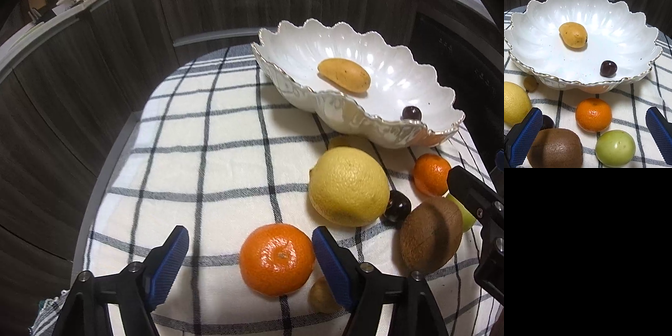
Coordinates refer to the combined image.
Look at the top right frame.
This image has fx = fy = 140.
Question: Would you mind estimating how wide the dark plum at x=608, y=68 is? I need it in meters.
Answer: 0.027 m

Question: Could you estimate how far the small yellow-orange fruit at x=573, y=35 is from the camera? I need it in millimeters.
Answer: 254 mm

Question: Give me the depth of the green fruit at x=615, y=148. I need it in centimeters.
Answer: 13.4 cm

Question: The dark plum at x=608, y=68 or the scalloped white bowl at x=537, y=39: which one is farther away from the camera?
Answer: The scalloped white bowl

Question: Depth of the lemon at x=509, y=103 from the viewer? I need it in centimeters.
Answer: 14.0 cm

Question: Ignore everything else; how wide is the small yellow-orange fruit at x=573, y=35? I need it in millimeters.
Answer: 48 mm

